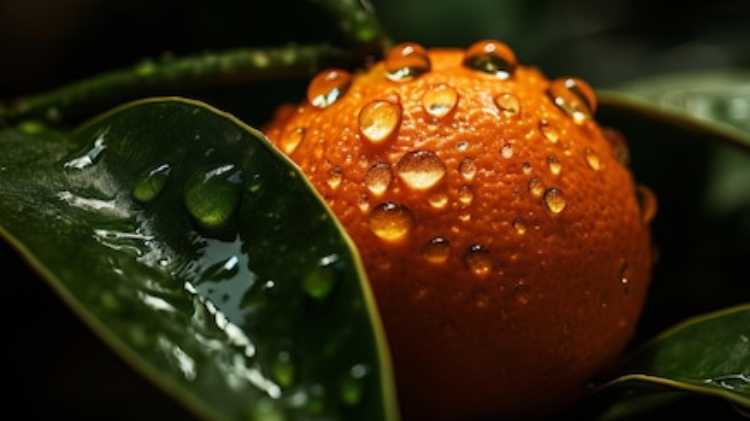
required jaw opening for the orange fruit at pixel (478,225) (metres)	0.047
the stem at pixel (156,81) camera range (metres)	0.235
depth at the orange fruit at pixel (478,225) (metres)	0.200
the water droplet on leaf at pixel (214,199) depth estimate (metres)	0.193
